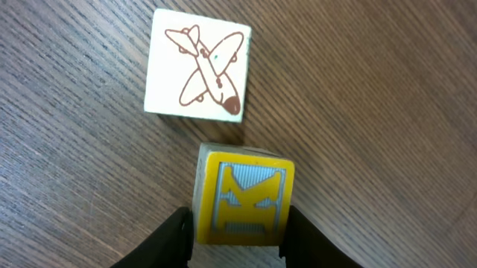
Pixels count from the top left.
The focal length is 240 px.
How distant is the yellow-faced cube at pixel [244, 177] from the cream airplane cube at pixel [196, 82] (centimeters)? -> 3.3 cm
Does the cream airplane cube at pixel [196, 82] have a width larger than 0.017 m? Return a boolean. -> true
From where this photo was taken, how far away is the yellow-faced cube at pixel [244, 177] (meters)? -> 0.078 m
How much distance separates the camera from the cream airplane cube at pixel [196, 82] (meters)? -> 0.072 m
